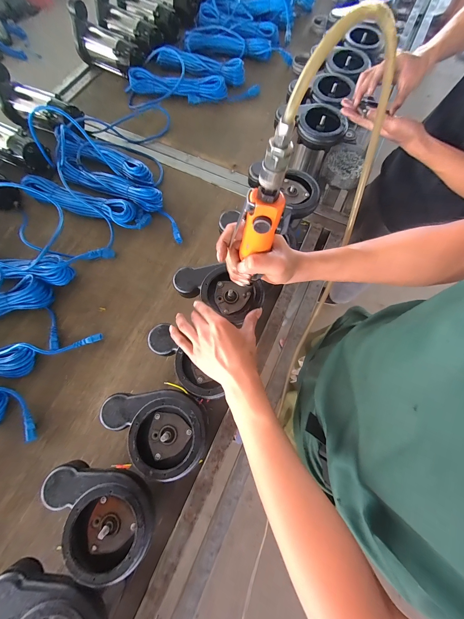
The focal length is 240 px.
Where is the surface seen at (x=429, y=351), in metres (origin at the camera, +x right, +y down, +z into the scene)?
(0.205, 0.044, 0.247)

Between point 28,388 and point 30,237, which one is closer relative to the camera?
point 28,388

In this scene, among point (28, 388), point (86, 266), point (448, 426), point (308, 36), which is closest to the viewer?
point (448, 426)

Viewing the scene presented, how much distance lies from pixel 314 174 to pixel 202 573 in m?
0.98

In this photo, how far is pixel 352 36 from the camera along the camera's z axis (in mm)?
697

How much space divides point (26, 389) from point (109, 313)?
0.25m

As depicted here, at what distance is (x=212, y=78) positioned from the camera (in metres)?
0.85

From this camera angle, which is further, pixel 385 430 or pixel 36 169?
pixel 36 169

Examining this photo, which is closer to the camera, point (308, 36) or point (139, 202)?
point (139, 202)

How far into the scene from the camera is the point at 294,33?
1042mm

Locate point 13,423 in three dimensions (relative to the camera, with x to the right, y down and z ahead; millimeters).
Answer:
(-495, 258, 538)

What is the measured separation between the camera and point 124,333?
0.60m

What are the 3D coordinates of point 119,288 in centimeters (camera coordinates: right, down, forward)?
(-30.1, -5.7, 63.3)

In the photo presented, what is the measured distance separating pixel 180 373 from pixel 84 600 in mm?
304

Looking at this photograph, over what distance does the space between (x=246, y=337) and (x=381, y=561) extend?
12.11 inches

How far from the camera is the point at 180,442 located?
37.2cm

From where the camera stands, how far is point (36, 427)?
0.53 m

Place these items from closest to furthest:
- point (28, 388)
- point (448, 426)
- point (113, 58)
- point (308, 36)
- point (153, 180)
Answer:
1. point (448, 426)
2. point (28, 388)
3. point (153, 180)
4. point (113, 58)
5. point (308, 36)

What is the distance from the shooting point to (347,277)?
1.141 ft

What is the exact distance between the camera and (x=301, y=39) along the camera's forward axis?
1032mm

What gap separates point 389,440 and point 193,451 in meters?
0.25

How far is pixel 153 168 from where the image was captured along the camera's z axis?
0.77 metres

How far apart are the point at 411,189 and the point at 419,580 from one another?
0.74 meters
